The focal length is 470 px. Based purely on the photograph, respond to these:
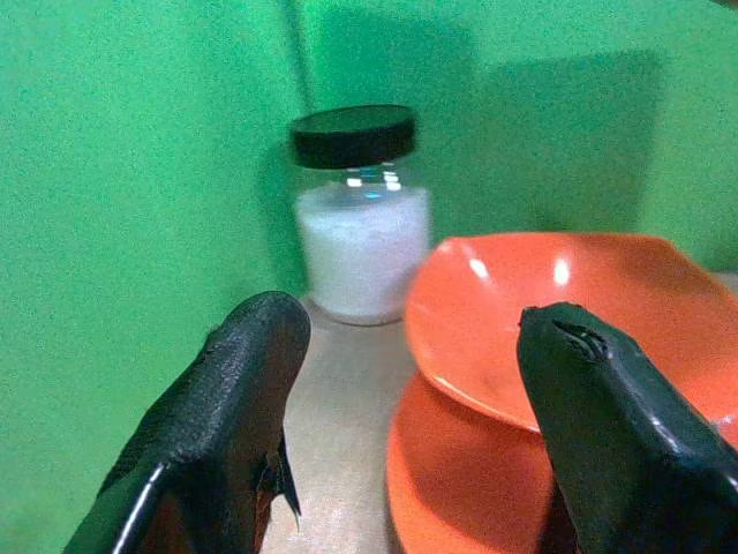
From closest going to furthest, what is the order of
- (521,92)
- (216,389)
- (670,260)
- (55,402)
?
(216,389) → (55,402) → (670,260) → (521,92)

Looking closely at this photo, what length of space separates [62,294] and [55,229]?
0.105ft

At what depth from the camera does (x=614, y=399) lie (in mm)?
66

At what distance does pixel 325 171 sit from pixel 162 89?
11.4 centimetres

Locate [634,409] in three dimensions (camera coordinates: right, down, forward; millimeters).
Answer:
(36, 18, 64)

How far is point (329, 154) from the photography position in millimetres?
325

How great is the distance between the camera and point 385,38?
1.241 feet

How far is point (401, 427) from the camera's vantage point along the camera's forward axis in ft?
0.90

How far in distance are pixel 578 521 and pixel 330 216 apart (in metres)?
0.29

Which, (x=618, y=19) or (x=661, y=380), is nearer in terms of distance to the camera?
(x=661, y=380)

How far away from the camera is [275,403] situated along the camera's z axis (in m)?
0.08

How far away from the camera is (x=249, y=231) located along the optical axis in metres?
0.36

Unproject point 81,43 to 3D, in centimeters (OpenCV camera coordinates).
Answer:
(-14.5, -11.6, 23.3)

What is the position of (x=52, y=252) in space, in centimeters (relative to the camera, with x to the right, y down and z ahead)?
(-15.4, -1.1, 22.5)

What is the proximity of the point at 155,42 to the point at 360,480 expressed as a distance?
277 millimetres

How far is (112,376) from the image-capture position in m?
0.26

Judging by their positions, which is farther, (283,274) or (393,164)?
(283,274)

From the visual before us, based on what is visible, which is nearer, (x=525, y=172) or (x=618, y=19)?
(x=618, y=19)

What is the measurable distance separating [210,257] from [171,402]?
0.27m

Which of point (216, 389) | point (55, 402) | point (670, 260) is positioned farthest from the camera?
point (670, 260)

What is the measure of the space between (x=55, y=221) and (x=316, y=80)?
0.26 m

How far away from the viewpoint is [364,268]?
367 mm

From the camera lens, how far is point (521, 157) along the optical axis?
39.4 cm
